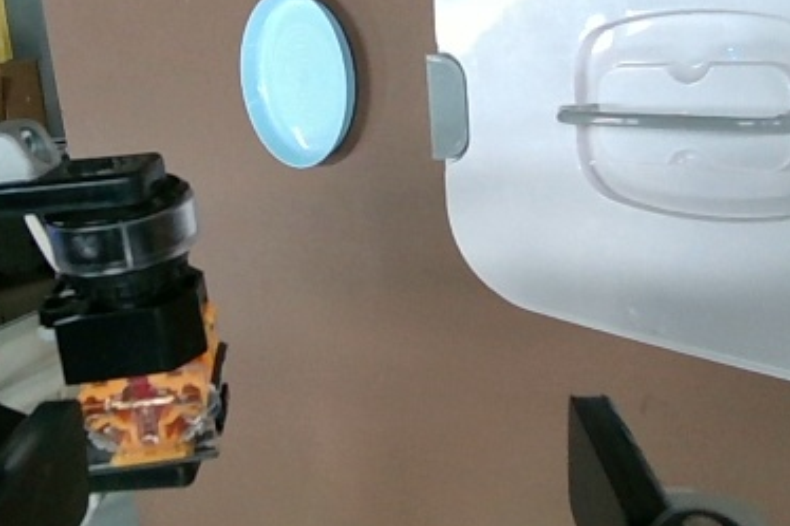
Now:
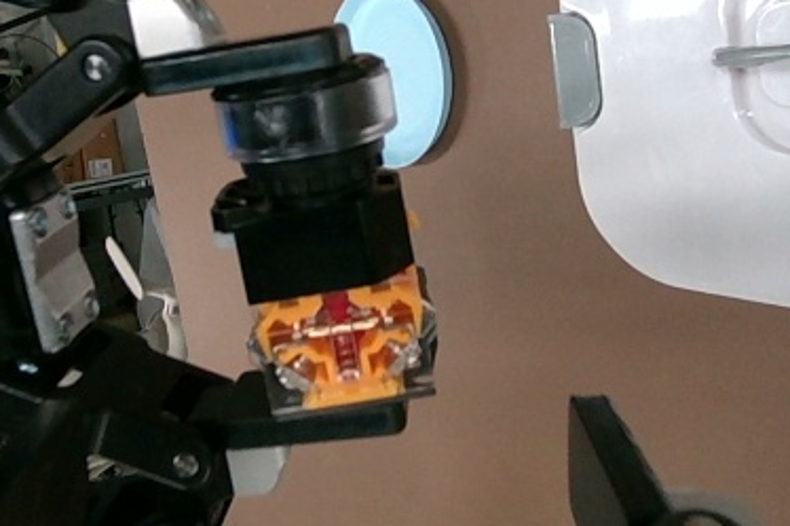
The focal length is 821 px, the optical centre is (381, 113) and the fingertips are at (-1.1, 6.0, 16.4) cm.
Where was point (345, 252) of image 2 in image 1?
[145, 347]
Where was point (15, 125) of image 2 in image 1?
out of view
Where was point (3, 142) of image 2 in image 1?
out of view
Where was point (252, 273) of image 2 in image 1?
[69, 361]
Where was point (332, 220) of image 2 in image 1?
[134, 323]
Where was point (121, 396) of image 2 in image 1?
out of view
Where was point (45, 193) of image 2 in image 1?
out of view
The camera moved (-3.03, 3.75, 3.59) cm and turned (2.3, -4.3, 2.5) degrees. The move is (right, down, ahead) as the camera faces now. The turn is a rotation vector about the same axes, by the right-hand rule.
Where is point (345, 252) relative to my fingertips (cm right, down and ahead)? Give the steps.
In image 1: (145, 347)
Lens distortion: small
Without the rotation = (145, 347) rotated by (-2.3, 4.3, -2.5) degrees = (219, 387)
Parallax in y = 387 − 252 = 135 px
Pixels from centre = 387 − 113 = 274 px
Depth = (focal length × move down − pixels from centre × move ahead) / parallax = (821 × 3.75 − 274 × 3.59) / 135 = (3078.75 − 983.66) / 135 = 2095.09 / 135 = 15.5 cm
Right of the camera = (x − centre x) × depth / focal length = (345 − 381) × 15.5 / 821 = -0.7 cm
Down from the camera = (y − centre y) × depth / focal length = (252 − 113) × 15.5 / 821 = 2.6 cm
From the fingertips = (right, down, depth) − fingertips = (-0.7, 2.6, 15.5) − (-1.1, 6.0, 16.4) = (0.4, -3.4, -0.9) cm
Between the fingers? no
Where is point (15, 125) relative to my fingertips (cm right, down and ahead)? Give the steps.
In image 1: out of view, so can't triangulate
Depth by eye ≈ 15.4 cm
Right of the camera = (x − centre x) × depth / focal length = (15 − 381) × 15.4 / 821 = -6.9 cm
Down from the camera = (y − centre y) × depth / focal length = (125 − 113) × 15.4 / 821 = 0.2 cm
From the fingertips = (right, down, depth) − fingertips = (-6.9, 0.2, 15.4) − (-1.1, 6.0, 16.4) = (-5.8, -5.8, -1.0) cm
Between the fingers? no
